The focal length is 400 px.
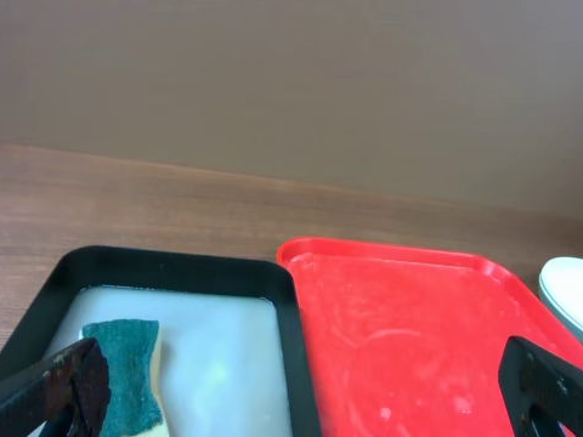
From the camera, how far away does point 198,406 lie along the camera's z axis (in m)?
0.267

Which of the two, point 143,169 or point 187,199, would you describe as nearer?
point 187,199

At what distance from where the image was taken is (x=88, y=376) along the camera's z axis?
89 mm

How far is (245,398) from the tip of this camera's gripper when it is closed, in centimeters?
20.8

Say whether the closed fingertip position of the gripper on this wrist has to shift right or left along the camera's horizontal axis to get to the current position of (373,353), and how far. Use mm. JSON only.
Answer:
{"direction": "right", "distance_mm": 69}

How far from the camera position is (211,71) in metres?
0.545

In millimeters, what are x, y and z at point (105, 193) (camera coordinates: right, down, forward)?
(-226, -30, 485)

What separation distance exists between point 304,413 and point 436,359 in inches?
5.84

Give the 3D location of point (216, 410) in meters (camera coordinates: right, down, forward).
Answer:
(-0.050, 0.129, 0.266)

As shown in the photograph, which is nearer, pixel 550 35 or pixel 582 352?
pixel 582 352

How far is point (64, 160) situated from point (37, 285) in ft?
0.842

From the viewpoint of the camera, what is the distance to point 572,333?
407mm

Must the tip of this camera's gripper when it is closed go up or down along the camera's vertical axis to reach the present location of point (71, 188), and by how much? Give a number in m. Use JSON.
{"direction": "up", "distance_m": 0.069}

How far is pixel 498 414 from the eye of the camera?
1.006 feet

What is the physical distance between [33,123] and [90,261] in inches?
13.20

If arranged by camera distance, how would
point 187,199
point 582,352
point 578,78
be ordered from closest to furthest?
point 582,352, point 187,199, point 578,78

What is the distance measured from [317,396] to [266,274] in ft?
0.376

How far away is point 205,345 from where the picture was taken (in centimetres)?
31.2

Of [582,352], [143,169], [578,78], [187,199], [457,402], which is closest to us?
[457,402]

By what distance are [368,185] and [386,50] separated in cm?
21.4

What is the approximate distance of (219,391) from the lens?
0.917 ft

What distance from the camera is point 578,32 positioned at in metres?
0.573

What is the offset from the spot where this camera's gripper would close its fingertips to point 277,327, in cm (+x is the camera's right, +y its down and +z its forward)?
(-1.4, 6.0, 24.8)

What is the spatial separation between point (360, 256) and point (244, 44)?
0.322 metres

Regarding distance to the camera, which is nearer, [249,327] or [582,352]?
[249,327]

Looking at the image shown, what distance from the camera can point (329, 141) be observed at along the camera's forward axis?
2.027 feet

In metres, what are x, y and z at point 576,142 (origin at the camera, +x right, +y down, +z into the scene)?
(0.505, -0.135, 0.676)
